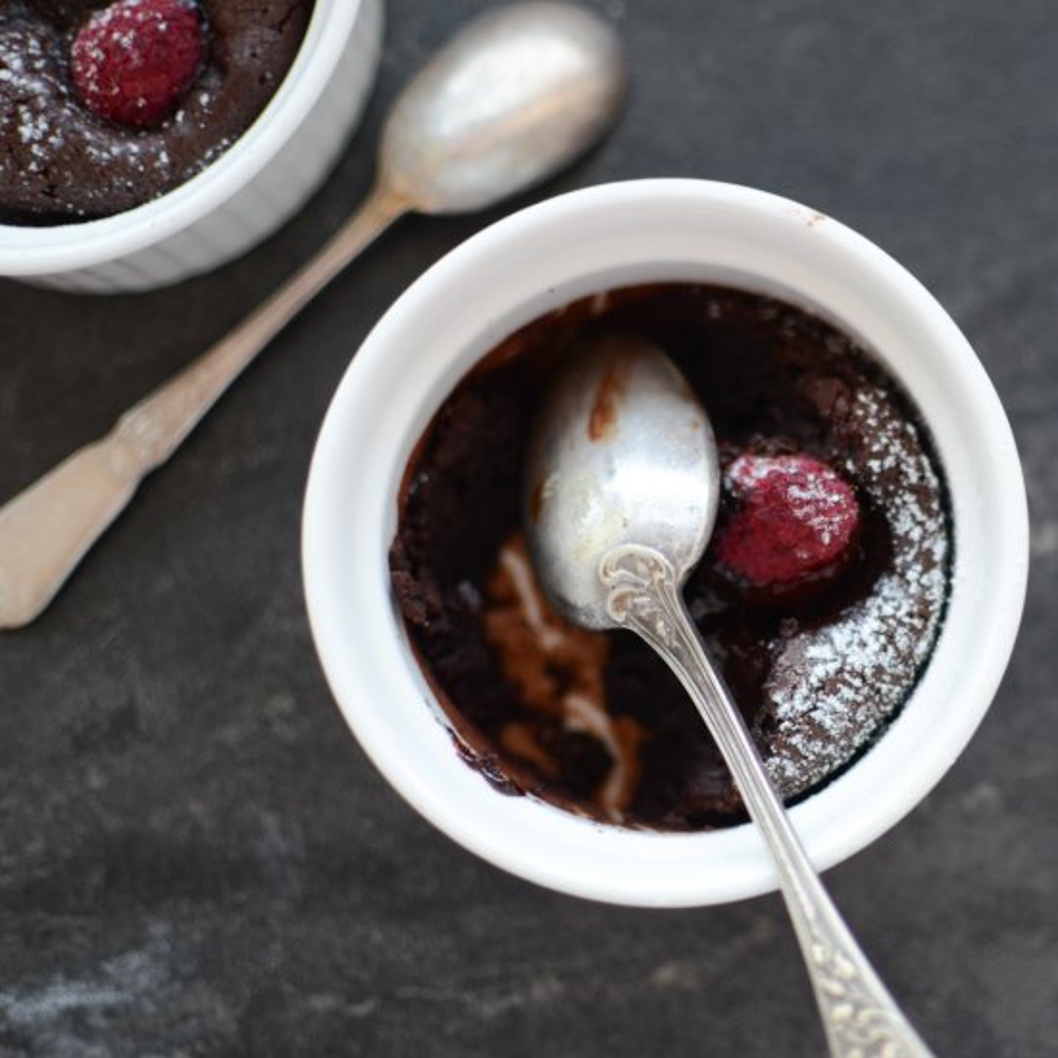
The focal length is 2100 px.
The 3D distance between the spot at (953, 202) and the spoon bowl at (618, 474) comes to 7 cm.
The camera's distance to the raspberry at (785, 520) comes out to 26 cm.
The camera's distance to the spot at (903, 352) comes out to 26 cm.
